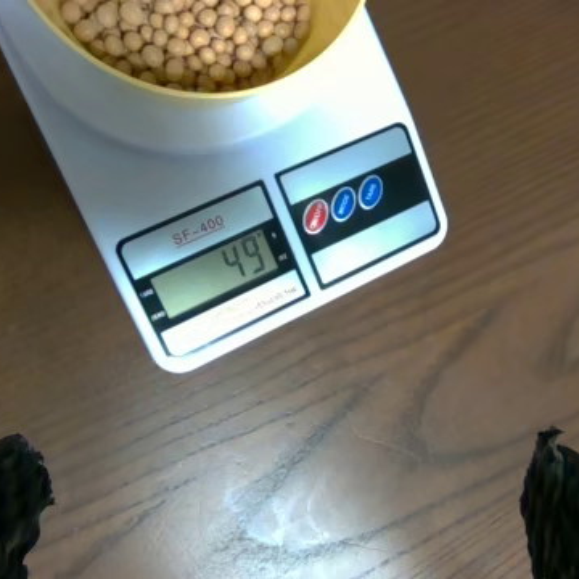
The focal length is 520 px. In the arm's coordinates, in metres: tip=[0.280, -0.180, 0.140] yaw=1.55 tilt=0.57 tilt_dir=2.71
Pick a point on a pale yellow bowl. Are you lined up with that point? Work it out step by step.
Pale yellow bowl: at (325, 32)
Going straight down, the gripper lands at: (206, 382)
Gap right in the image: about 0.030 m
Gap up in the image: about 0.129 m
Image right, in the arm's axes = (cos(yaw), sin(yaw)) = (cos(1.55), sin(1.55)) = (0.021, 1.000)
Image up, in the arm's axes = (-sin(yaw), cos(yaw)) = (-1.000, 0.021)
Move = gap right * image right + gap up * image up = 0.030 * (0.021, 1.000) + 0.129 * (-1.000, 0.021) = (-0.128, 0.033) m
Goal = tip + move = (0.280, -0.180) + (-0.128, 0.033) = (0.152, -0.147) m
Length of the move = sqrt((-0.128)^2 + 0.033^2) = 0.132 m
Lined up (within 0.02 m)? 0.132 >= 0.02, so no
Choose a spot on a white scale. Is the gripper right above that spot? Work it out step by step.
White scale: at (246, 230)
Going straight down, the gripper lands at: (206, 382)
Gap right in the image: about 0.014 m
Gap up in the image: about 0.067 m
Image right, in the arm's axes = (cos(yaw), sin(yaw)) = (cos(1.55), sin(1.55)) = (0.021, 1.000)
Image up, in the arm's axes = (-sin(yaw), cos(yaw)) = (-1.000, 0.021)
Move = gap right * image right + gap up * image up = 0.014 * (0.021, 1.000) + 0.067 * (-1.000, 0.021) = (-0.067, 0.015) m
Goal = tip + move = (0.280, -0.180) + (-0.067, 0.015) = (0.213, -0.165) m
Length of the move = sqrt((-0.067)^2 + 0.015^2) = 0.069 m
Lined up (within 0.02 m)? 0.069 >= 0.02, so no
